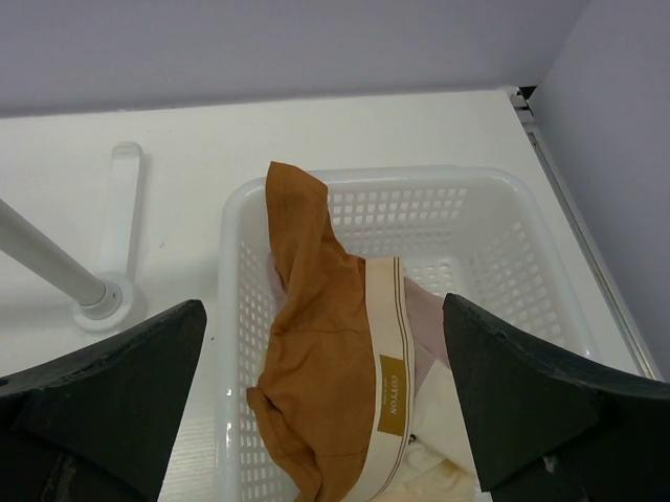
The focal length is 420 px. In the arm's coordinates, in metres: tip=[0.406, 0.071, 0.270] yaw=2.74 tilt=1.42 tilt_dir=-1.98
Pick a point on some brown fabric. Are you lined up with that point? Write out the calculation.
Brown fabric: pixel (312, 397)
Spot straight below the gripper: (317, 398)
Offset right in the picture ≈ -0.004 m
Offset up in the picture ≈ 0.001 m
Picture right, in the arm's axes = (cos(yaw), sin(yaw)) = (cos(2.74), sin(2.74)) = (-0.920, 0.391)
Picture up, in the arm's axes = (-sin(yaw), cos(yaw)) = (-0.391, -0.920)
Move = offset right · picture right + offset up · picture up = -0.004 · (-0.920, 0.391) + 0.001 · (-0.391, -0.920) = (0.003, -0.002) m
Goal = tip + move = (0.406, 0.071) + (0.003, -0.002) = (0.409, 0.069) m
Length of the move = √(0.003² + (-0.002)²) = 0.004 m
Lined up (within 0.02 m)? 0.004 < 0.02, so yes
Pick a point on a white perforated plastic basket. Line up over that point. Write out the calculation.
White perforated plastic basket: pixel (466, 229)
Spot straight below the gripper: (317, 398)
Offset right in the picture ≈ 0.141 m
Offset up in the picture ≈ 0.167 m
Picture right, in the arm's axes = (cos(yaw), sin(yaw)) = (cos(2.74), sin(2.74)) = (-0.920, 0.391)
Picture up, in the arm's axes = (-sin(yaw), cos(yaw)) = (-0.391, -0.920)
Move = offset right · picture right + offset up · picture up = 0.141 · (-0.920, 0.391) + 0.167 · (-0.391, -0.920) = (-0.195, -0.099) m
Goal = tip + move = (0.406, 0.071) + (-0.195, -0.099) = (0.211, -0.028) m
Length of the move = √((-0.195)² + (-0.099)²) = 0.219 m
Already lined up (within 0.02 m)? 0.219 ≥ 0.02, so no
